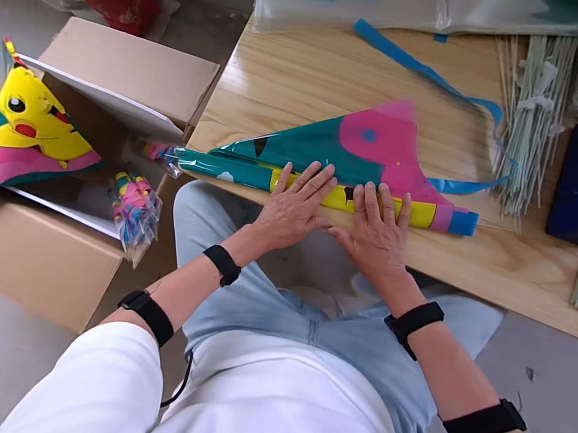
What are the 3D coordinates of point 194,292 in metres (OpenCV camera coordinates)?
(-0.122, 0.099, 0.325)

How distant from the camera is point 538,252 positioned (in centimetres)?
41.5

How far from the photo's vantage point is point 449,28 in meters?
0.466

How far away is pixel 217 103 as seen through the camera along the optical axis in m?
0.497

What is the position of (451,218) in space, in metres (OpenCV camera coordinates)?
(0.269, 0.004, 0.414)

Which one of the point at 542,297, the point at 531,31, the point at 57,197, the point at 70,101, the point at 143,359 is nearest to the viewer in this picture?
the point at 143,359

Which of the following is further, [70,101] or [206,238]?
[70,101]

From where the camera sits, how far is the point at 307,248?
948 mm

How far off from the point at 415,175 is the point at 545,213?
0.211m

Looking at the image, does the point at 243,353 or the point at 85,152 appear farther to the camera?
the point at 85,152

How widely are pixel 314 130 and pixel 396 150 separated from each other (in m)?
0.153

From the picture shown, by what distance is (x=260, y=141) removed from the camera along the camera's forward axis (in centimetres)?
46.9

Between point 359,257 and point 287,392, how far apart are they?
22.2cm

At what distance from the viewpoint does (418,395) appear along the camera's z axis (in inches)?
14.90

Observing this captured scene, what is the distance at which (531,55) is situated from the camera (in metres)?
0.453

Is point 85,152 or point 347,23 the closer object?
point 347,23

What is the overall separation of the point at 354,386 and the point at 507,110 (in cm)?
52.7

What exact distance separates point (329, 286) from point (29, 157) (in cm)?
100.0

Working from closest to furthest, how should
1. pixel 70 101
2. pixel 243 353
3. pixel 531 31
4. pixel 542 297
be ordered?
pixel 243 353 → pixel 542 297 → pixel 531 31 → pixel 70 101

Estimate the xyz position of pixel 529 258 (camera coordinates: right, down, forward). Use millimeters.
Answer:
(400, 71, 415)

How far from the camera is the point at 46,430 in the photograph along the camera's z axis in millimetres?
146

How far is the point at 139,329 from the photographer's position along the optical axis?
10.32 inches

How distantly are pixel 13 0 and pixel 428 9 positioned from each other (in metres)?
2.063
